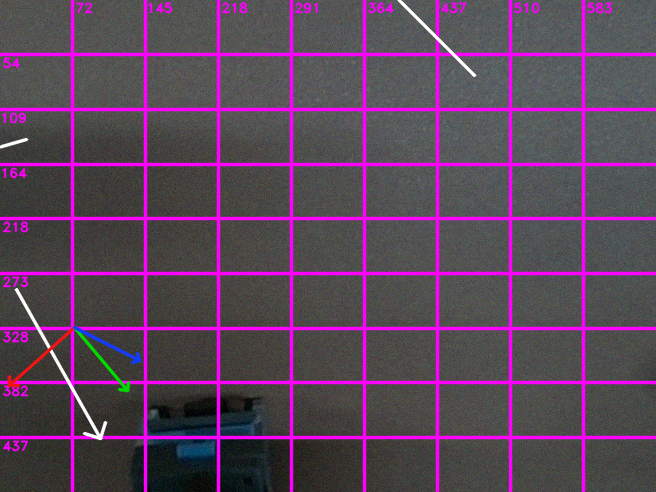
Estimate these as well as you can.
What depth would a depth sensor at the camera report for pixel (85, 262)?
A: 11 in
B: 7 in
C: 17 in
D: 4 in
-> B
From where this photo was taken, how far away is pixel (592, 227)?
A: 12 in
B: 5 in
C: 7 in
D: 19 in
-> C
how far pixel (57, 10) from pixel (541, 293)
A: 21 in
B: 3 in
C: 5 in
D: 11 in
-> C
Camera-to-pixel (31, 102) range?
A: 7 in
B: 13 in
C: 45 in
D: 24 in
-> A
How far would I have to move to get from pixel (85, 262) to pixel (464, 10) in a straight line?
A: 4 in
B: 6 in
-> A
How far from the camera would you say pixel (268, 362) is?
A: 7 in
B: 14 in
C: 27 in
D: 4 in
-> A
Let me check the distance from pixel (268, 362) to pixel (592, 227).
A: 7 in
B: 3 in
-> B
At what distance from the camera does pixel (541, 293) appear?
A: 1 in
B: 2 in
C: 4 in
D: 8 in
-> D
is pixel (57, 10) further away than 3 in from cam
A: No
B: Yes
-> B
